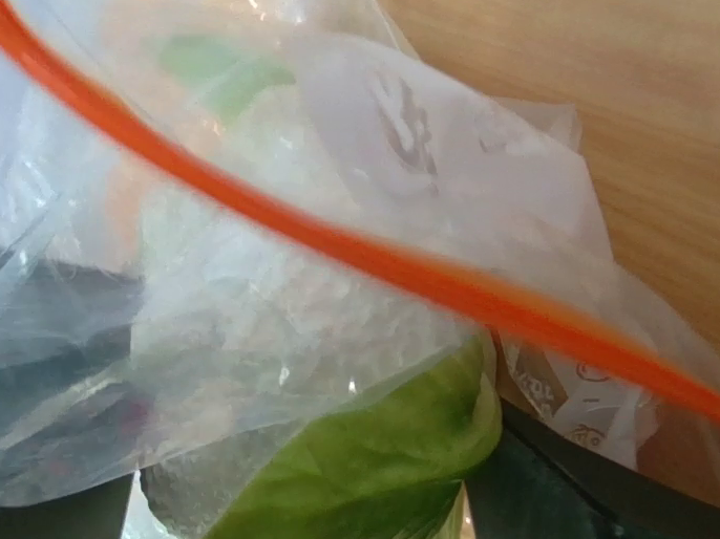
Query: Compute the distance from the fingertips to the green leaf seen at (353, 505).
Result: around 46 millimeters
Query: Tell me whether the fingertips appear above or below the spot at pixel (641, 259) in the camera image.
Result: below
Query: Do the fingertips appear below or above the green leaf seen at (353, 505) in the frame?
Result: above
